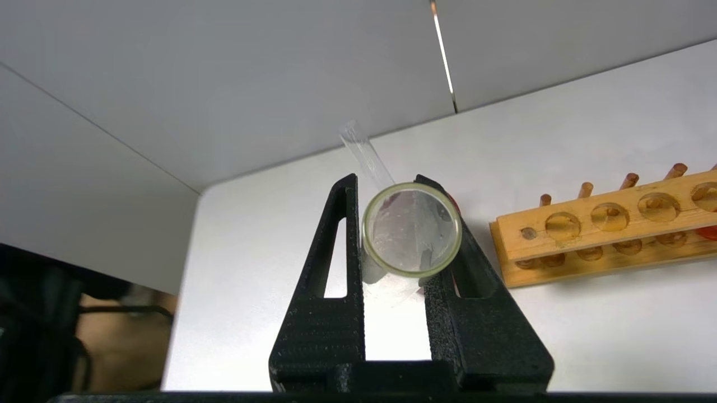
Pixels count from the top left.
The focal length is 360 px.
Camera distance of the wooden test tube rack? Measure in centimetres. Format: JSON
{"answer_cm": 23.3}

